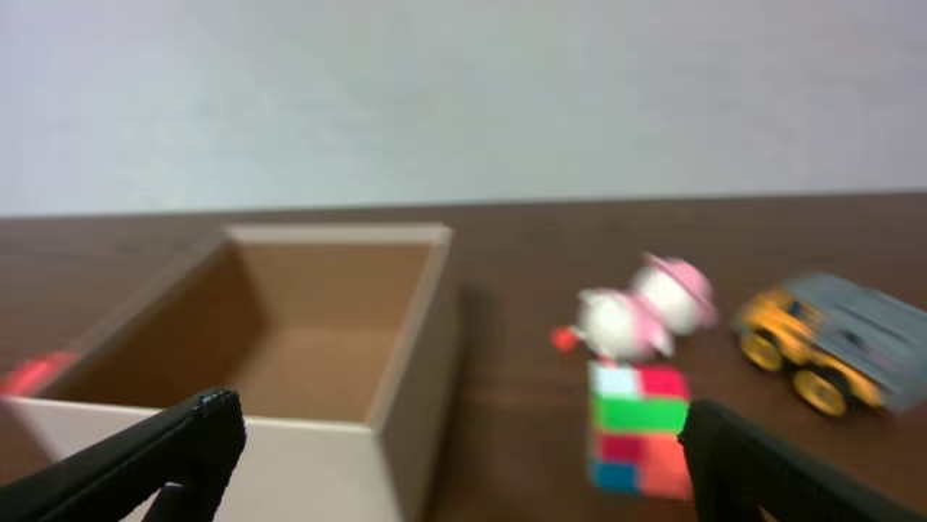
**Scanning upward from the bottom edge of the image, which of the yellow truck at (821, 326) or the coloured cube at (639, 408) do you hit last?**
The yellow truck.

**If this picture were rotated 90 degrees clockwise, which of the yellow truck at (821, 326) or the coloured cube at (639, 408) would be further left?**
The coloured cube.

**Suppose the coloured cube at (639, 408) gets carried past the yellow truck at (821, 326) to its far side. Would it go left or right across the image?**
Right.

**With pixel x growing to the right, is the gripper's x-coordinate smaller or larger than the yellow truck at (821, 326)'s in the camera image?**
Smaller.

